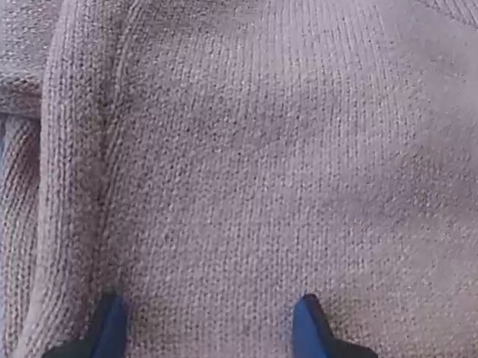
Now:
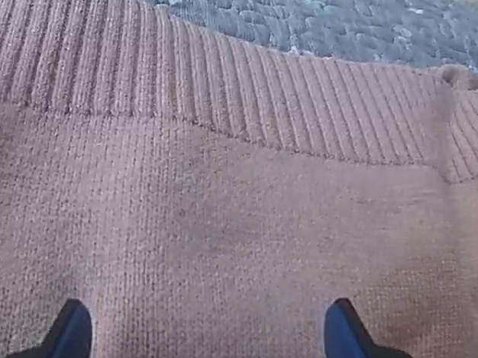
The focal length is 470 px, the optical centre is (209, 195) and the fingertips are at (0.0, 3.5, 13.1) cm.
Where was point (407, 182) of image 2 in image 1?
out of view
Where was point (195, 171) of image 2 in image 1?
[412, 17]
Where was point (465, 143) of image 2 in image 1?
out of view
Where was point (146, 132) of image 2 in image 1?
out of view
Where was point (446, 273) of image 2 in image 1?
out of view
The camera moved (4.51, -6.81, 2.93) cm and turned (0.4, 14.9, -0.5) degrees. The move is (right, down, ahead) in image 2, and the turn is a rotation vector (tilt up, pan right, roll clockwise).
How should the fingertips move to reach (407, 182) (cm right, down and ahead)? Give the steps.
In image 1: out of view, so can't triangulate
Depth by eye: about 22.4 cm
Right of the camera: about 10.1 cm
Down from the camera: about -0.6 cm
From the fingertips = (right, down, depth) - fingertips = (10.1, -0.6, 22.4) - (0.0, 3.5, 13.1) = (10.1, -4.1, 9.3) cm
Is that point where the fingertips would close? no
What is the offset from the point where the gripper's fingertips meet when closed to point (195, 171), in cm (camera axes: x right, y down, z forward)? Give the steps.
In image 1: (412, 17)
Lens distortion: too large to triangulate
Depth by eye: about 17.7 cm
Right of the camera = (x - centre x) * depth / focal length = (195 - 209) * 17.7 / 470 = -0.5 cm
Down from the camera = (y - centre y) * depth / focal length = (171 - 195) * 17.7 / 470 = -0.9 cm
From the fingertips = (right, down, depth) - fingertips = (-0.5, -0.9, 17.7) - (0.0, 3.5, 13.1) = (-0.5, -4.4, 4.6) cm
Is that point where the fingertips would close? no
